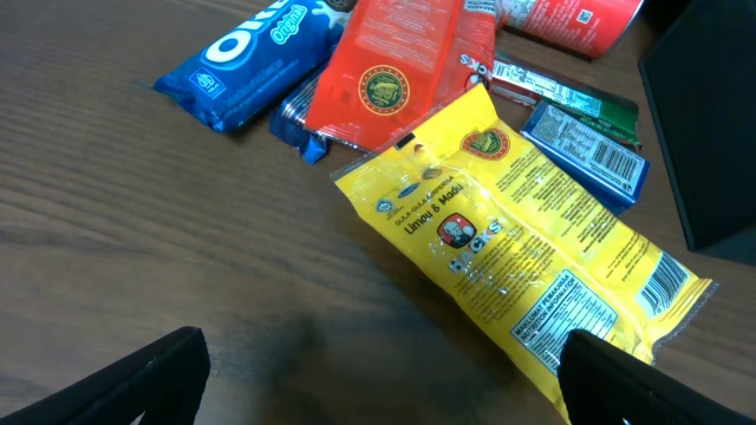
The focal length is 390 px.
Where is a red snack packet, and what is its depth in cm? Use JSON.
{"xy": [416, 51], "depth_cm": 22.2}
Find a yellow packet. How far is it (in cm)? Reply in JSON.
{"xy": [547, 270], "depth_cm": 17.7}
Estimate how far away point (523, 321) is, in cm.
17.0
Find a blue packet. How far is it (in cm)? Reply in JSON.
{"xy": [238, 76], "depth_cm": 20.7}
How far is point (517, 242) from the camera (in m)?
0.183
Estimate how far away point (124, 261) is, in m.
0.181
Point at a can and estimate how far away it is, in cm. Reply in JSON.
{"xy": [584, 25], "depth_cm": 27.6}
